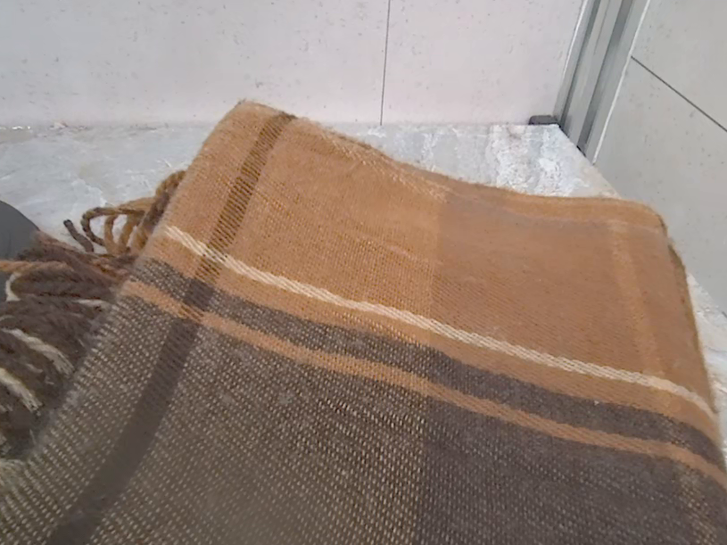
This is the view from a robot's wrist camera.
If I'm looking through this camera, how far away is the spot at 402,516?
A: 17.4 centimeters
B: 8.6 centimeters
A: 17.4 centimeters
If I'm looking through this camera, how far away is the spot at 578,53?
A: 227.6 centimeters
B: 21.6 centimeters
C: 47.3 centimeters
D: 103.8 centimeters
C: 47.3 centimeters
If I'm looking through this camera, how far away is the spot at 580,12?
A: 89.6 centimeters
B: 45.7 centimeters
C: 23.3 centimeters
B: 45.7 centimeters
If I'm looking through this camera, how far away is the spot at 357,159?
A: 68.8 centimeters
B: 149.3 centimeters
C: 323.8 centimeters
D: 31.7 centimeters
D: 31.7 centimeters
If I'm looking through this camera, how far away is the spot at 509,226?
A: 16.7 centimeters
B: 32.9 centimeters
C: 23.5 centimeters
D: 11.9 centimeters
B: 32.9 centimeters
